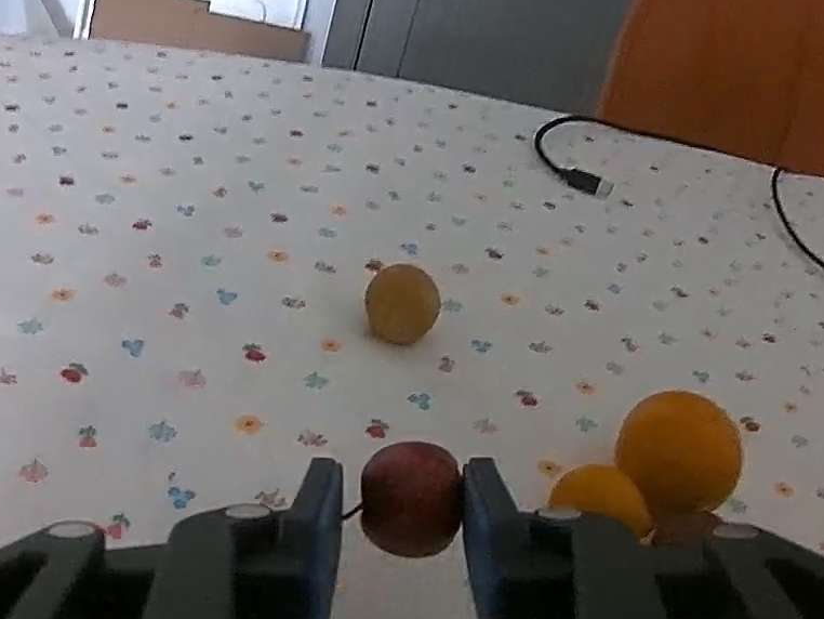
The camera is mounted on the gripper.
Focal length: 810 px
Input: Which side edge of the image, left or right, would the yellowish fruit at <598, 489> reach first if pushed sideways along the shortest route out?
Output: right
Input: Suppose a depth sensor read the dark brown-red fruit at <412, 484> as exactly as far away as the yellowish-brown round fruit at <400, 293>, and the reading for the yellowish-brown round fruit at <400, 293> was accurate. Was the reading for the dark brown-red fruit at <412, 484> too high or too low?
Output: too high
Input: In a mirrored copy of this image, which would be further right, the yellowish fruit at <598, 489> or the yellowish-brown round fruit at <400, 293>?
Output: the yellowish-brown round fruit
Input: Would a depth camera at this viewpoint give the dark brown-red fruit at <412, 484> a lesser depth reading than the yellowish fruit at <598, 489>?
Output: yes
